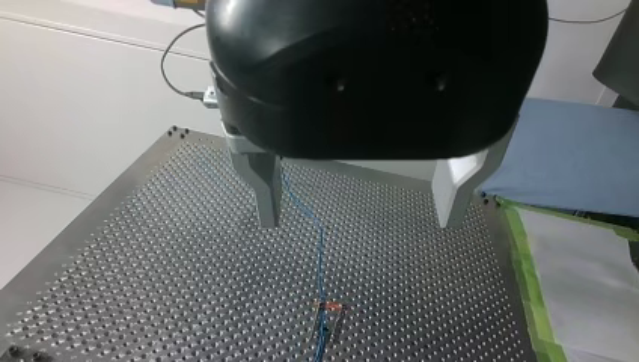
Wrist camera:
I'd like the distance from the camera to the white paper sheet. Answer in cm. The camera is separated from the white paper sheet by 92 cm.
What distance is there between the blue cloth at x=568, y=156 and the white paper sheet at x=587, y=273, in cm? The real-world distance between the blue cloth at x=568, y=156 and the white paper sheet at x=587, y=273 is approximately 44 cm.
